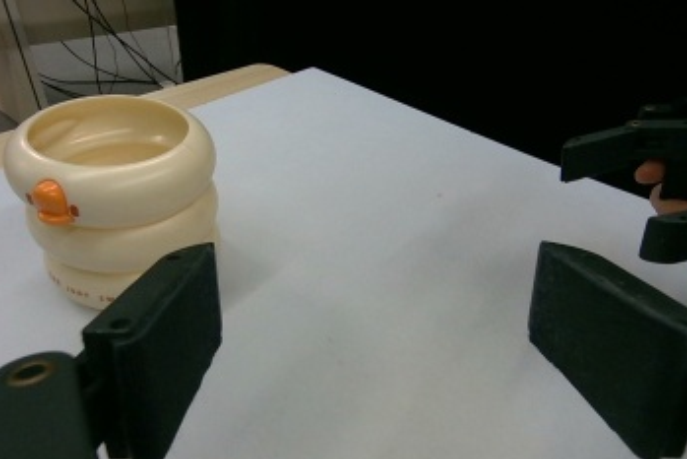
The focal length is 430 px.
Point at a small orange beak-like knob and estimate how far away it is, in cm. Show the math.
Pixel: (48, 197)
Edge pixels: (43, 182), (57, 223)
Apparent size = √((57 - 43)² + (223 - 182)²) = 43 px
True size ≈ 1.9 cm
Depth = focal length · true size / apparent size = 430 · 1.9 / 43 = 19.0 cm
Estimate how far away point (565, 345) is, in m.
0.084
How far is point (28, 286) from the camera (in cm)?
27.3
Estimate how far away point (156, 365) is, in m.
0.068
